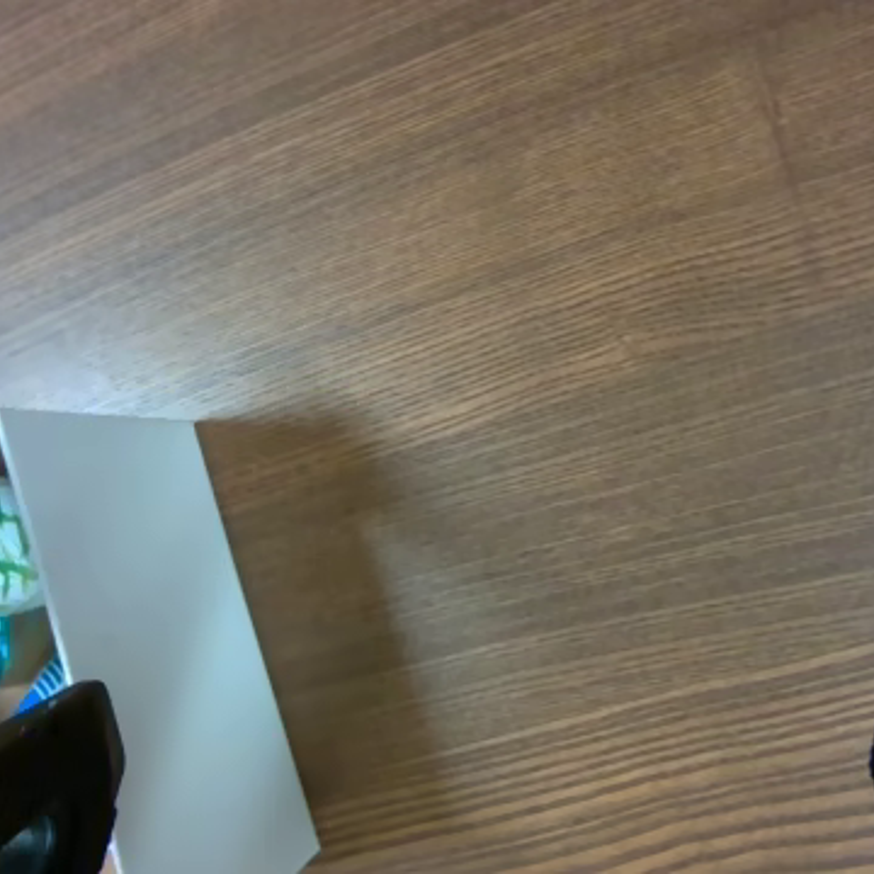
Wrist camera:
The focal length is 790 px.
* **TCP to the box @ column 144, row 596 along tool axis:** 149 millimetres
* **fingertip-to-box lateral offset:** 129 millimetres left
